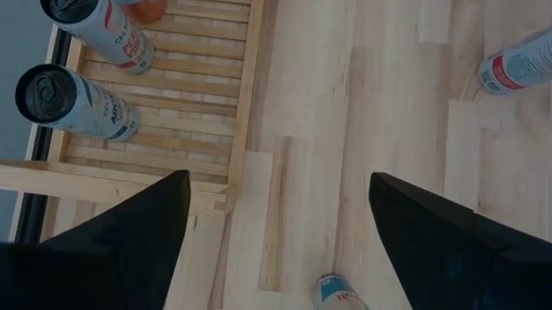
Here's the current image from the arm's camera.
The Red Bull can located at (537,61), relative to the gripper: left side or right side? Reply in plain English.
Measured against the claw, the Red Bull can located at (537,61) lies right.
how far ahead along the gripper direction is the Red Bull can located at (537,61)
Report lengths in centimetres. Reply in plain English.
In the pointing direction, the distance still to close between the jaws and the Red Bull can located at (537,61) is 26.5 cm.
